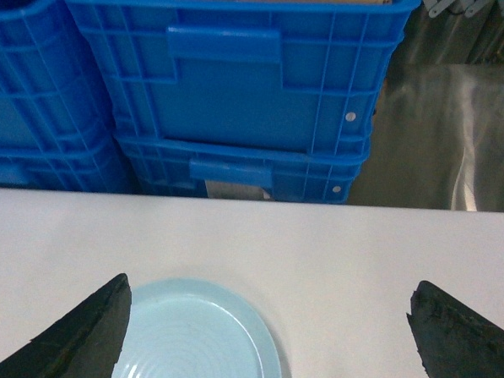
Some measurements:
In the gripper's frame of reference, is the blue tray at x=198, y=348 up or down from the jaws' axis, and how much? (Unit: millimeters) Down: 185mm.
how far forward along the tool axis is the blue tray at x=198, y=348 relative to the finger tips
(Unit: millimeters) Around 120mm.
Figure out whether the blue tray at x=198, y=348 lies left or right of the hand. Left.
